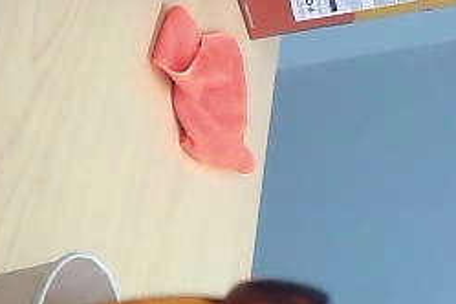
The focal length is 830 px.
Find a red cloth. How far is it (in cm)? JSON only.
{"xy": [204, 63], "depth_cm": 71.6}
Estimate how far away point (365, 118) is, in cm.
237.9
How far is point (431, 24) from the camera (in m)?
2.460
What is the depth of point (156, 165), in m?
0.658
